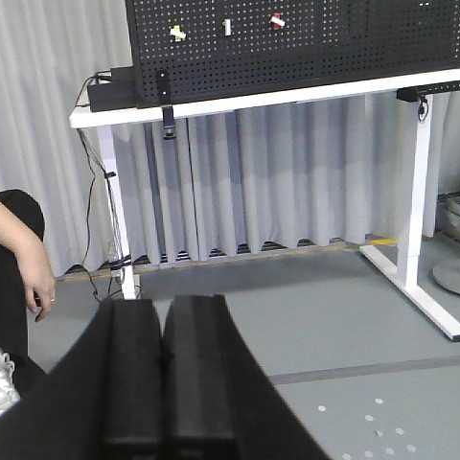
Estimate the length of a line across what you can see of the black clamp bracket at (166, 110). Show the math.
True size ~ 18.1 cm
Endpoints: (161, 69), (171, 139)
Size in pixels = sqrt((171 - 161)**2 + (139 - 69)**2) = 71 px
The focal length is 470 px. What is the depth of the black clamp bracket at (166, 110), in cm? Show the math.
Depth = focal length * true size / size in pixels = 470 * 18.1 / 71 = 119.8 cm
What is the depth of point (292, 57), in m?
1.237
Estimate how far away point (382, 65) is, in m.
1.260
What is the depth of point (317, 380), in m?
1.409
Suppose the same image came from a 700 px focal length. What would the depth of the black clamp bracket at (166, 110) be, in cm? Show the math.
Depth = focal length * true size / size in pixels = 700 * 18.1 / 71 = 178.5 cm
